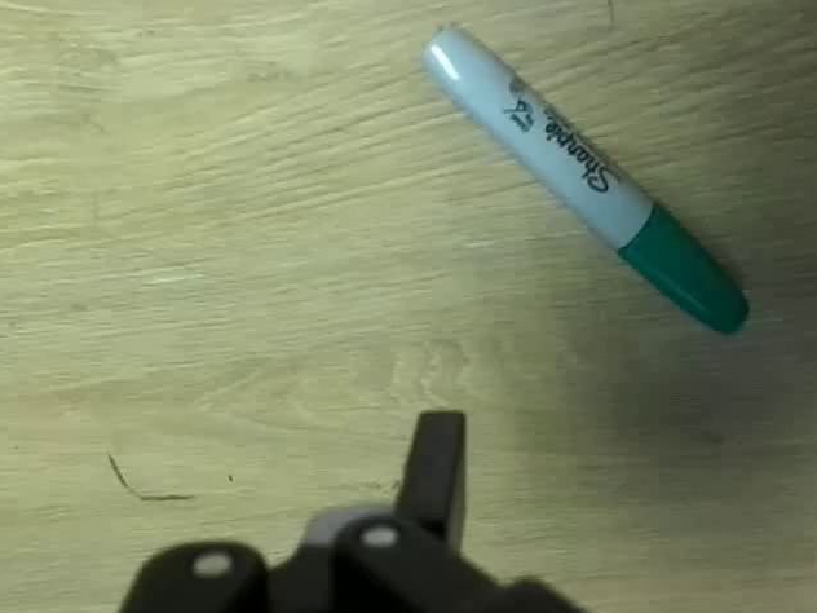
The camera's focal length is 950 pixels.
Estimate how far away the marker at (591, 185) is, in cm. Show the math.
Actual size ≈ 14.2 cm
Edge pixels: (431, 40), (744, 324)
Size in the image = √((744 − 431)² + (324 − 40)²) = 423 px
Distance = focal length × actual size / size in the image = 950 × 14.2 / 423 = 31.9 cm
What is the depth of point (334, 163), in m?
0.319
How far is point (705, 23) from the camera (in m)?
0.282
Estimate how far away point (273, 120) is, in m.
0.312
